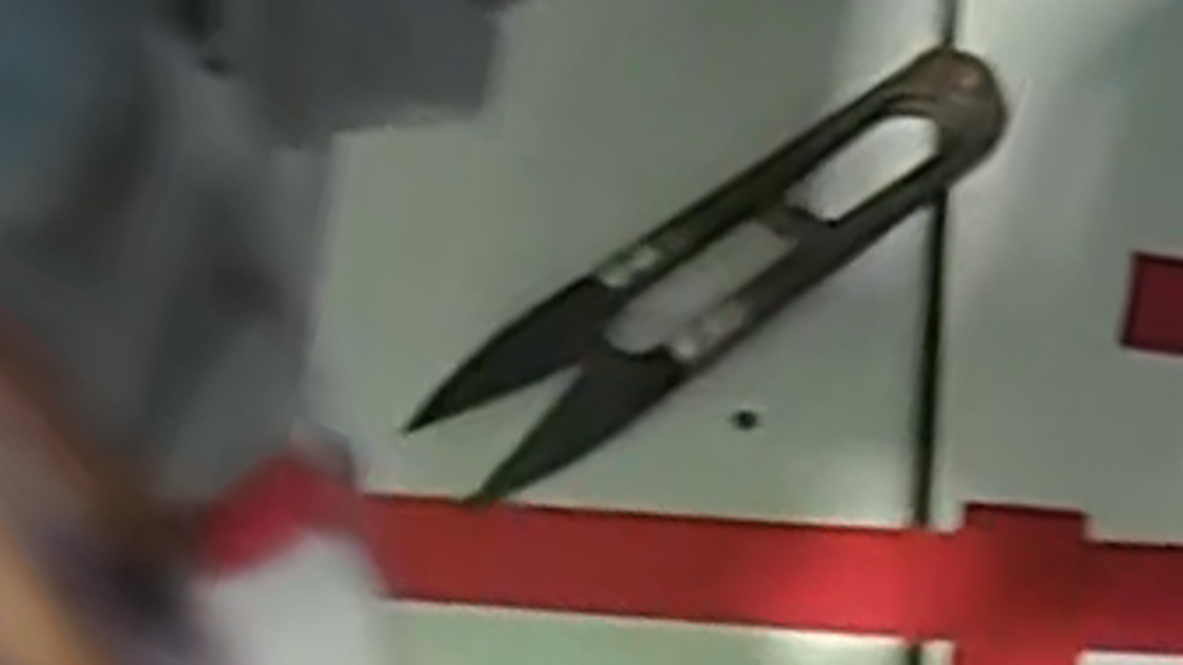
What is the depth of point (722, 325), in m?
0.31
